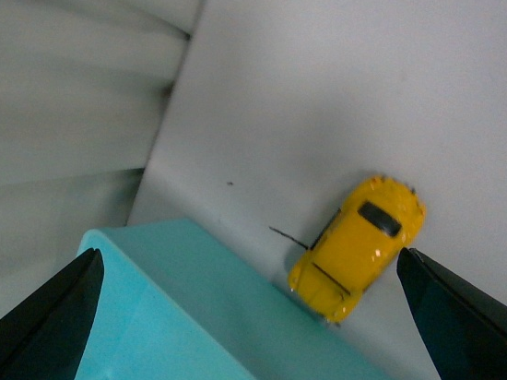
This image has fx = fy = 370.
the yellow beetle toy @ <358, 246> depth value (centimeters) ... 22
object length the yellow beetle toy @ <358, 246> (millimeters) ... 103
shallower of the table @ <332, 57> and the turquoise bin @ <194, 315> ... turquoise bin
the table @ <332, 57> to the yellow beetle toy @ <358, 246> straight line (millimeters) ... 132
